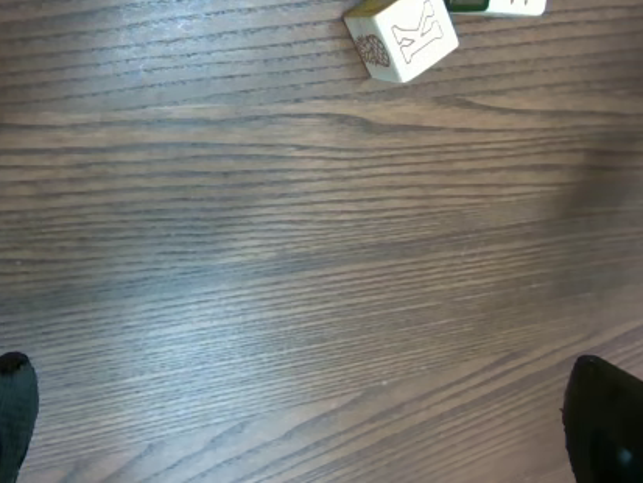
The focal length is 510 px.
Along the tool axis, the small cube located at 400,25 sits beyond the tool tip by 13.4 centimeters.
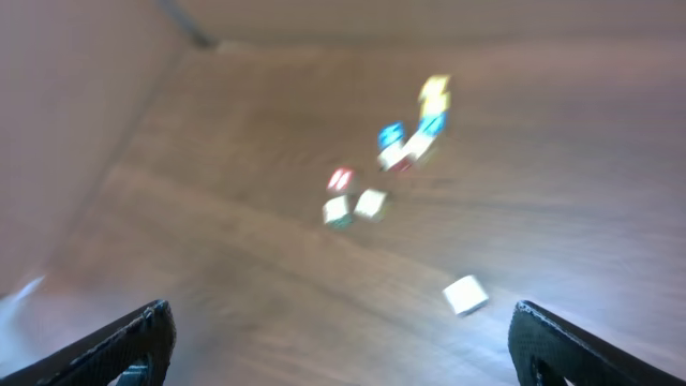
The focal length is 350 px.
Along the tool axis, the small cube located at 465,294 sits beyond the tool tip by 22.7 centimeters.
